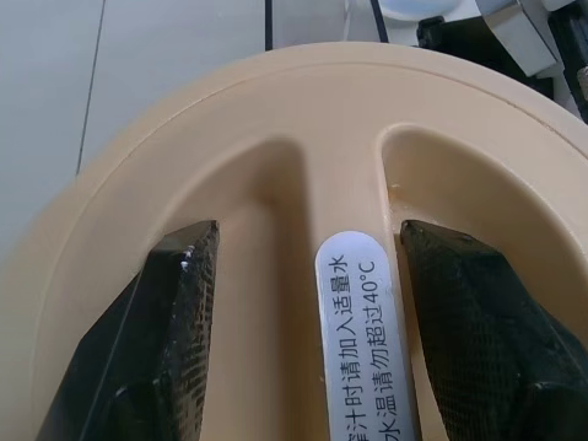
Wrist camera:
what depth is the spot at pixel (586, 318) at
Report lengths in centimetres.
9.6 centimetres.
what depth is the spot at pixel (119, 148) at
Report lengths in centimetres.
11.0 centimetres.
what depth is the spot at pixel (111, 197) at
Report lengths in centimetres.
10.5 centimetres.
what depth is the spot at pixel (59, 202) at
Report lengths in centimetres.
10.4 centimetres.
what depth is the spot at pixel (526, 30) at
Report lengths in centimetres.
14.6 centimetres.
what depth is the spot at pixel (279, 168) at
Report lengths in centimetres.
11.4 centimetres.
